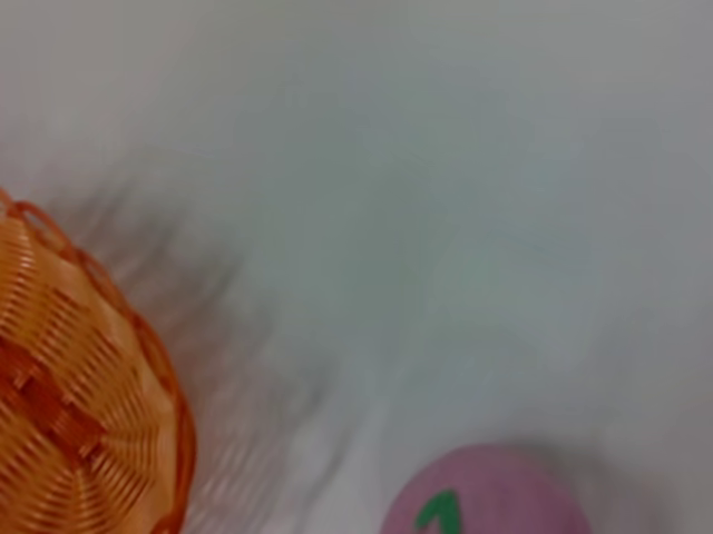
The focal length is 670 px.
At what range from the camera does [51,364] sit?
27.2 centimetres

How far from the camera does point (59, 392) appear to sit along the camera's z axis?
26.9cm

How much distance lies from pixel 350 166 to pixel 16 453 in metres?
0.174

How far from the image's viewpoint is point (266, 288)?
26.8 centimetres

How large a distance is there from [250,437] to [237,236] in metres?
0.081

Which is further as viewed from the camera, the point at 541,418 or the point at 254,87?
the point at 254,87

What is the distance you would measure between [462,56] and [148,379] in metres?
0.178

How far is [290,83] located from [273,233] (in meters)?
0.067

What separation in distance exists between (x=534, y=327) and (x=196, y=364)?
0.427 ft

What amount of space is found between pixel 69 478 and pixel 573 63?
0.827 feet

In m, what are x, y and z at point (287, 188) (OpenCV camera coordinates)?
(-0.031, -0.033, 0.277)

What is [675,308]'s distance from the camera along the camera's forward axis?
9.26 inches

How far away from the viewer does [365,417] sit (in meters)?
0.248

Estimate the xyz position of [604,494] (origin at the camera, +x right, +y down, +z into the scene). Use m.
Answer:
(0.080, 0.075, 0.226)

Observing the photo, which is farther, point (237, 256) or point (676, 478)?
point (237, 256)

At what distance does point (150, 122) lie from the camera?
298mm

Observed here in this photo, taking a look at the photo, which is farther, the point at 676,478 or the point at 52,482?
the point at 52,482

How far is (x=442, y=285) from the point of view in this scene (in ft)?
0.835

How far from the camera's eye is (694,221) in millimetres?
241

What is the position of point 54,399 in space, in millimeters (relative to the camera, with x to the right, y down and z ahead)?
(-122, 52, 269)

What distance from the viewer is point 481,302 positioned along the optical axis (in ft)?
0.820
